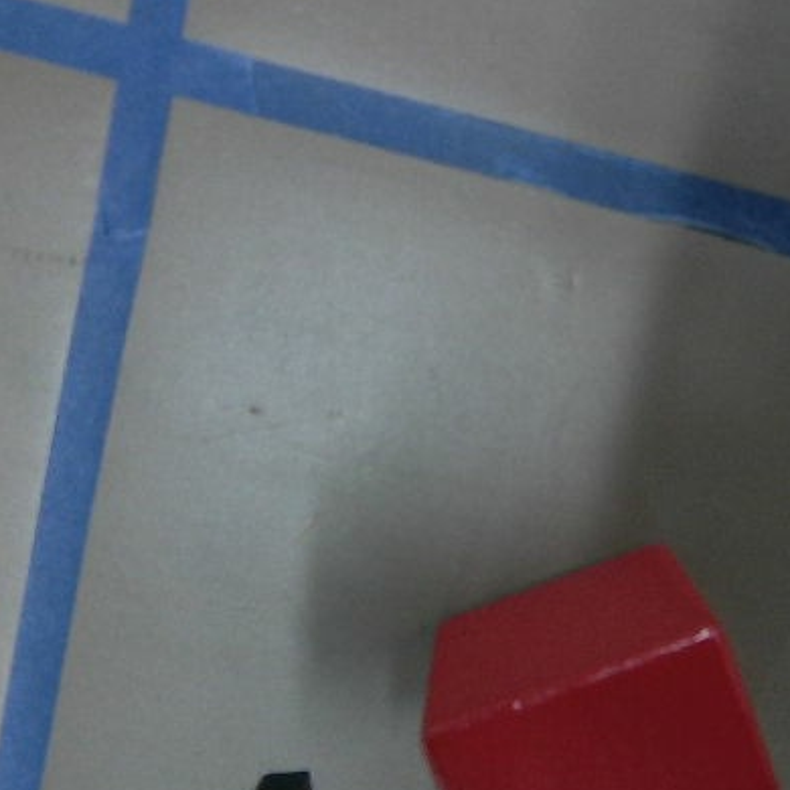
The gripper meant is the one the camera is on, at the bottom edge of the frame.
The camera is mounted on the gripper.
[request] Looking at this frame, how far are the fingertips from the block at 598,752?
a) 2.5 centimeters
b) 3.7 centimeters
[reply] a)
